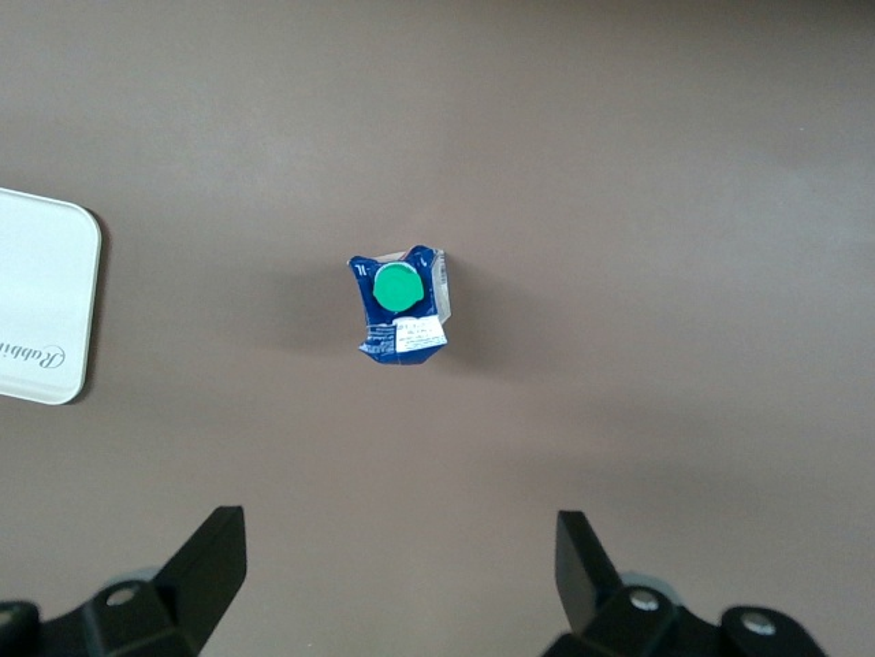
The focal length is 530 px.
Is the green cap inside 40 centimetres of the manipulator's finger tips?
A. No
B. Yes
Answer: B
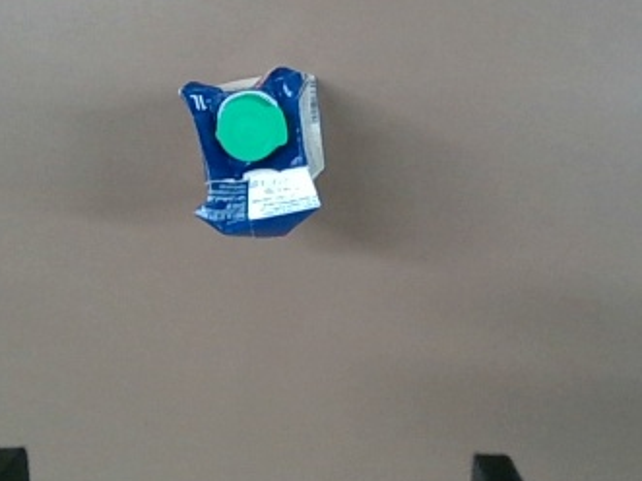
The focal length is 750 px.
Is the green cap inside 30 centimetres of the manipulator's finger tips?
A. No
B. Yes
Answer: B
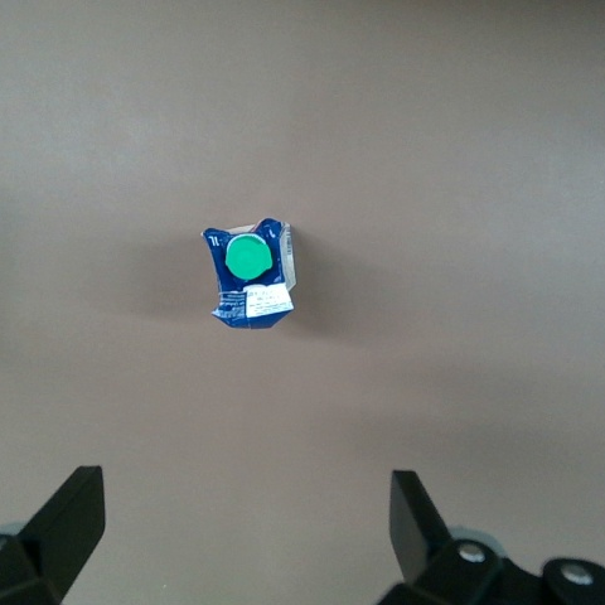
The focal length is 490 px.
Is the green cap inside 10 centimetres of the manipulator's finger tips?
A. Yes
B. No
Answer: B
